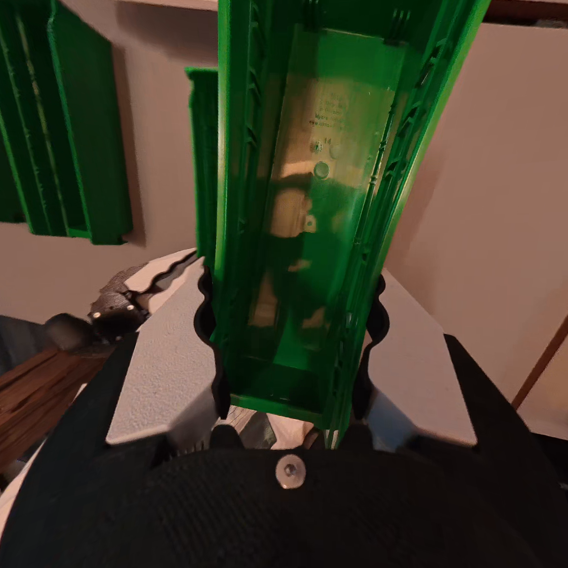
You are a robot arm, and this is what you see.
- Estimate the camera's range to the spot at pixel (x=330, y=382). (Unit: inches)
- 7.0 in
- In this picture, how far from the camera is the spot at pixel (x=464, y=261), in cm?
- 39.7 cm
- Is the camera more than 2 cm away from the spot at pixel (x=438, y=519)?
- yes
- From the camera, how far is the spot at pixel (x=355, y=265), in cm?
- 17.1 cm
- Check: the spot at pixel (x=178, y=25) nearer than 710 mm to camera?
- yes
